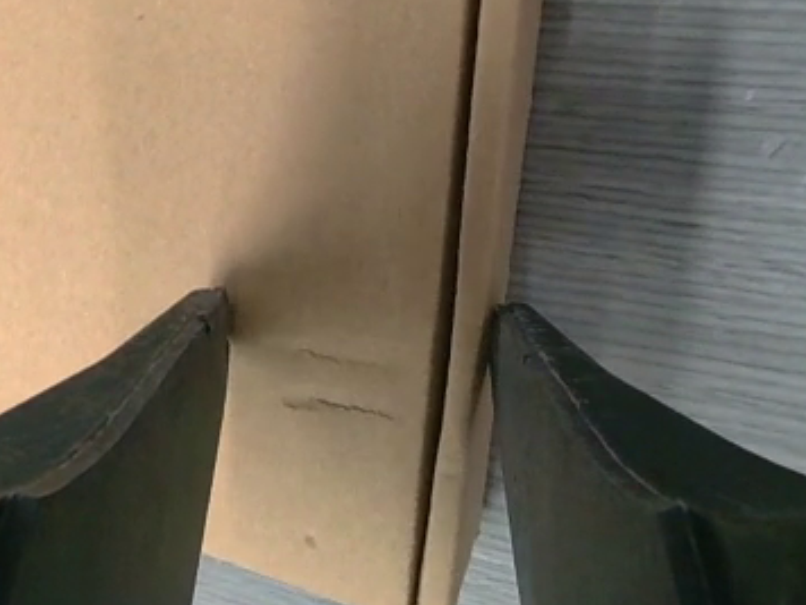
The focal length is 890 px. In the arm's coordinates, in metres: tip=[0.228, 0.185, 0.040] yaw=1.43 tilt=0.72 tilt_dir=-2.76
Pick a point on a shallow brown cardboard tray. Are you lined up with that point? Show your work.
Shallow brown cardboard tray: pixel (10, 75)
Where the gripper would land if lowered straight down: (355, 319)
Error right in the image ≈ -0.065 m
Error up in the image ≈ 0.038 m
Image right, in the arm's axes = (cos(yaw), sin(yaw)) = (cos(1.43), sin(1.43)) = (0.140, 0.990)
Image up, in the arm's axes = (-sin(yaw), cos(yaw)) = (-0.990, 0.140)
Move = error right · image right + error up · image up = -0.065 · (0.140, 0.990) + 0.038 · (-0.990, 0.140) = (-0.047, -0.059) m
New position = tip + move = (0.228, 0.185) + (-0.047, -0.059) = (0.181, 0.126) m
Distance to move = √((-0.047)² + (-0.059)²) = 0.075 m
Lined up (within 0.02 m)? 0.075 ≥ 0.02, so no
